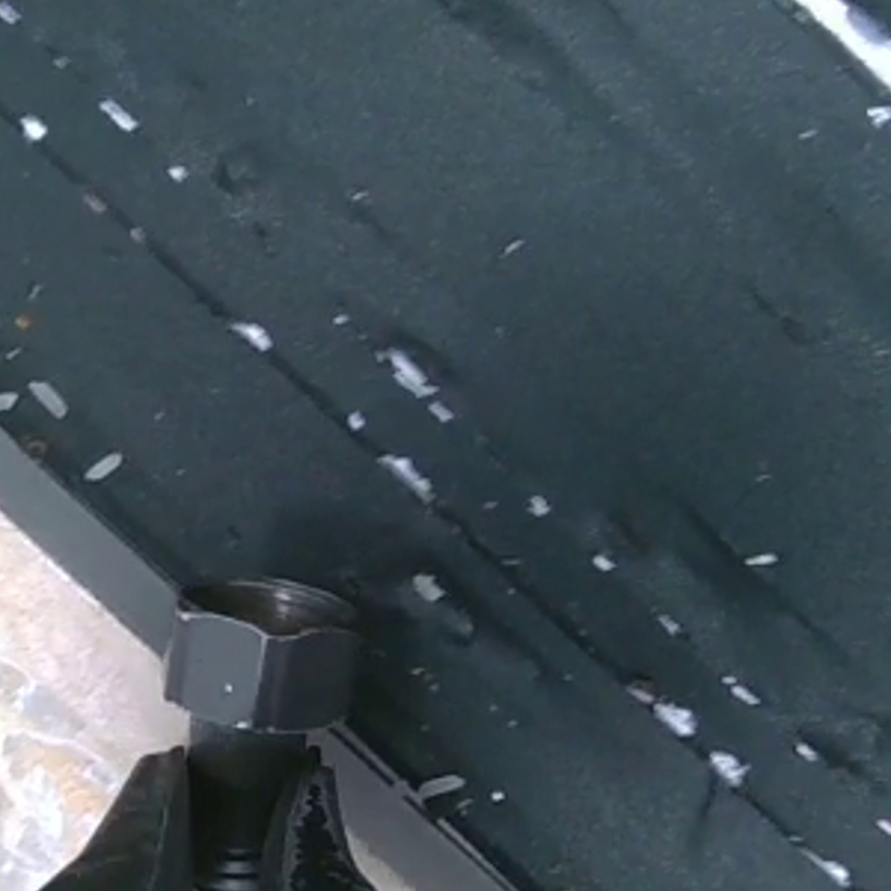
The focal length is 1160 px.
In the real world, how wide is the hexagonal metal nut at (262,654) (centimetres)? Tell me briefly.
Answer: About 2.1 cm.
Depth reading at the hexagonal metal nut at (262,654) (centimetres)? Tell me briefly.
Answer: It's about 12.4 cm away.
